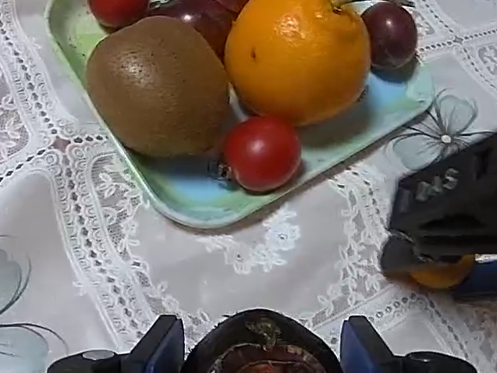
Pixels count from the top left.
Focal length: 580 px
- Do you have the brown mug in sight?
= No
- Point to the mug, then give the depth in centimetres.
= Not visible
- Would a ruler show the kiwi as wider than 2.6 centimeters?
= Yes
